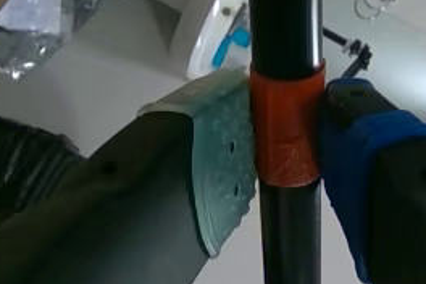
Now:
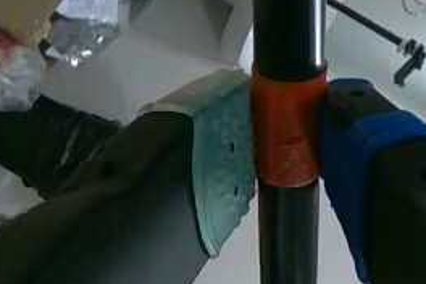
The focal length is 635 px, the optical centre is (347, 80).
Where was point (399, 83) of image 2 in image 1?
hidden
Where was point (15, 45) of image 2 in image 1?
out of view
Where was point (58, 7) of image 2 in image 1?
out of view
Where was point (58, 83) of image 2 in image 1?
out of view
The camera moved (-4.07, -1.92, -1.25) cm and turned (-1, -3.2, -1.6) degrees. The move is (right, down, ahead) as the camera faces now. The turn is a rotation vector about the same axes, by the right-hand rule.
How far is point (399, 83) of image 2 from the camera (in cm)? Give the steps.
Match in image 1: hidden, so can't triangulate
Depth by eye ≈ 148.7 cm
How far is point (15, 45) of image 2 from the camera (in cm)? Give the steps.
Match in image 1: out of view, so can't triangulate
Depth by eye ≈ 168.6 cm
